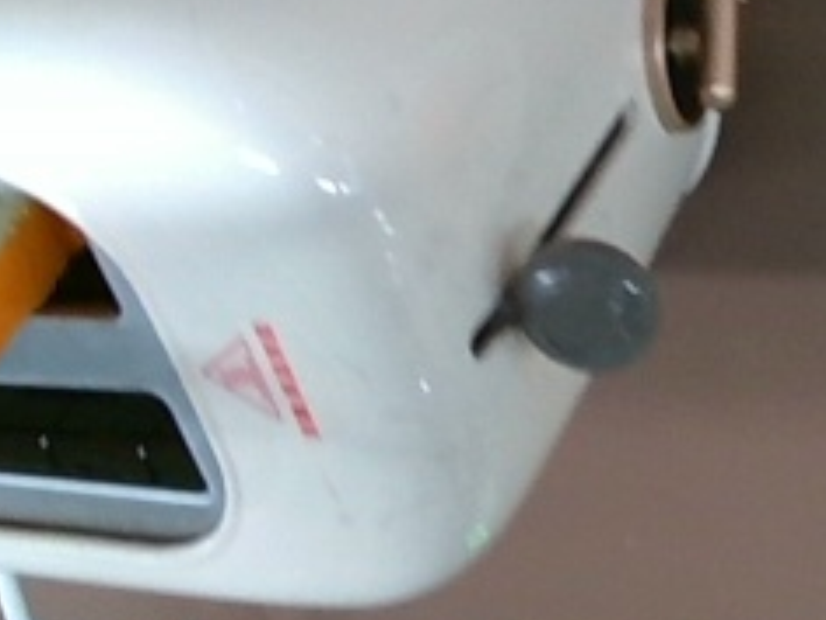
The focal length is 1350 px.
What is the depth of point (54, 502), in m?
0.272
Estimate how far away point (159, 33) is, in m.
0.200
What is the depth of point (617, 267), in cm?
21.5
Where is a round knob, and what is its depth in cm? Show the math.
Location: (582, 295)
Edge pixels: (512, 304), (656, 304)
Apparent size = 656 − 512 = 144 px
Actual size ≈ 2.3 cm
Depth = focal length × actual size / apparent size = 1350 × 2.3 / 144 = 21.6 cm
